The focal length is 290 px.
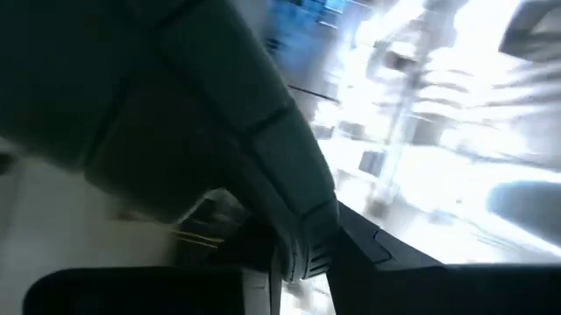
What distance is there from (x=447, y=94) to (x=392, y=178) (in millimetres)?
1045

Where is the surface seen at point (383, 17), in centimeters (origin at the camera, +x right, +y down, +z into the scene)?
(114.5, -153.6, 314.5)

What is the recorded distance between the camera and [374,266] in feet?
0.197

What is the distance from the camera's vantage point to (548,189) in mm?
2076

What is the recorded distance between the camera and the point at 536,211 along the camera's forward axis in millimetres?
2110

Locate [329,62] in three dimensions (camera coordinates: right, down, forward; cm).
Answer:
(56.3, -107.8, 327.4)

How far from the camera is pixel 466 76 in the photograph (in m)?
2.701

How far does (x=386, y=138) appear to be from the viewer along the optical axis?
3.278m

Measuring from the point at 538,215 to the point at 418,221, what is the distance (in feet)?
3.182

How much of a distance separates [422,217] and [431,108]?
1.112 metres

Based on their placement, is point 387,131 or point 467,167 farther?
point 387,131

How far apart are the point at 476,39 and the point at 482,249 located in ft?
6.323

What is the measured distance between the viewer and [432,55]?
9.837 ft

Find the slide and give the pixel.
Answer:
[158,96]

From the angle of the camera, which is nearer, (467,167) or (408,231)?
(467,167)

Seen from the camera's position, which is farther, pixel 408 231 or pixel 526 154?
pixel 408 231

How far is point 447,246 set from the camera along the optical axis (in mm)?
2606

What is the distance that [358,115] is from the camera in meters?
3.337
